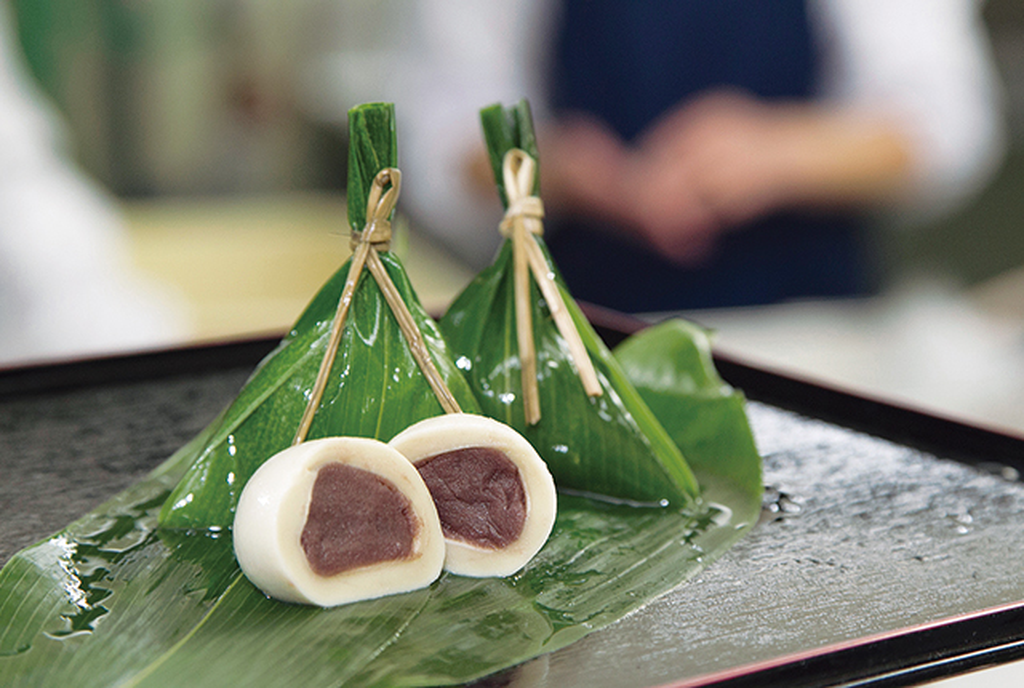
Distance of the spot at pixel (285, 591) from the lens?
That's 28.2 centimetres.
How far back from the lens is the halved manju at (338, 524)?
Approximately 28.7 centimetres.
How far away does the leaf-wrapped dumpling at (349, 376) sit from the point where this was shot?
Approximately 31.8 centimetres.
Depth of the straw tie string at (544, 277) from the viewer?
Around 34.3 centimetres.
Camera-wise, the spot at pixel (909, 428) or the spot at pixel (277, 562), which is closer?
It looks like the spot at pixel (277, 562) is nearer.
